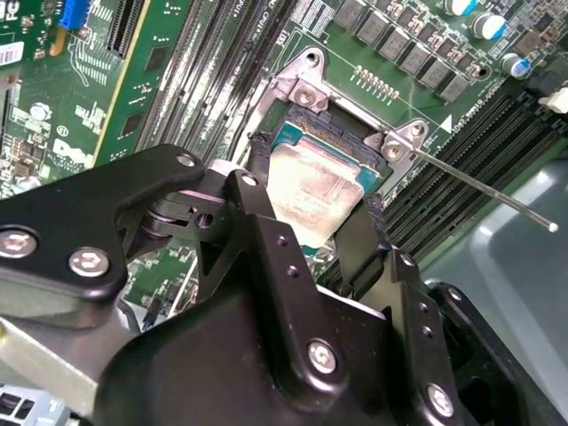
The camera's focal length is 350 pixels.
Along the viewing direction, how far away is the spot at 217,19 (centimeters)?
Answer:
Approx. 13.2cm.
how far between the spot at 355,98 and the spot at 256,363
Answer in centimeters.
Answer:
Approx. 11.9cm.
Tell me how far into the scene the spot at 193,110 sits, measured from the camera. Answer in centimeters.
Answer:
Approx. 15.3cm.
